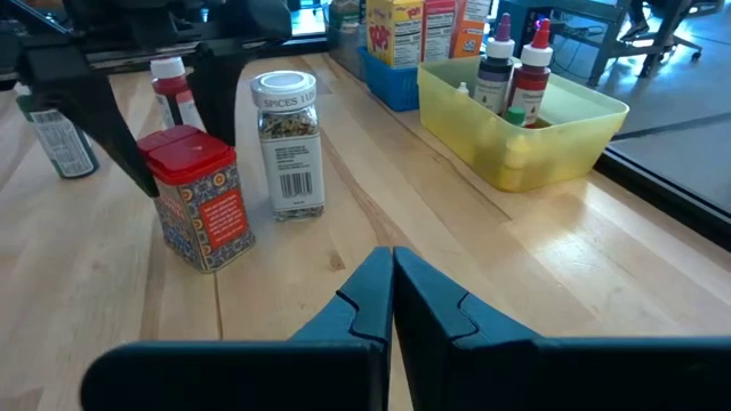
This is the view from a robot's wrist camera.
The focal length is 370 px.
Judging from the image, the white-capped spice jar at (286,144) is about 0.110 m long.
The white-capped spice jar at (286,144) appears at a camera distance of 0.259 m.
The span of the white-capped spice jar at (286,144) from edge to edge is 0.042 m.
